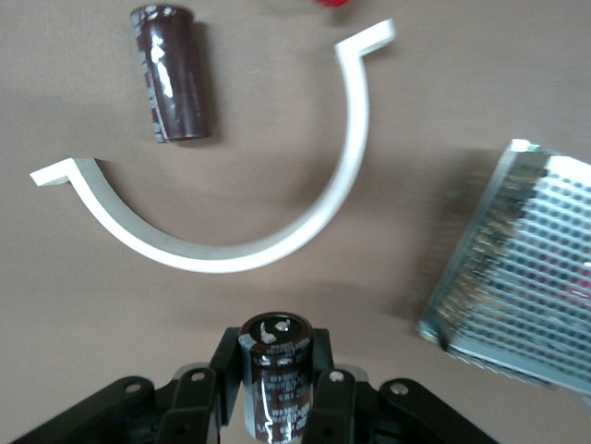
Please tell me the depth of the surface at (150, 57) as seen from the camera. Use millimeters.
168 millimeters
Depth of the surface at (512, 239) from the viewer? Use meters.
0.175 meters
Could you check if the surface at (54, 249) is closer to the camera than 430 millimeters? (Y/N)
Y
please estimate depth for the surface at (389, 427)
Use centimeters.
10.4 centimeters
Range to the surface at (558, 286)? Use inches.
7.1 inches
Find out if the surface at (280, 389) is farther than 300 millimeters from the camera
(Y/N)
N
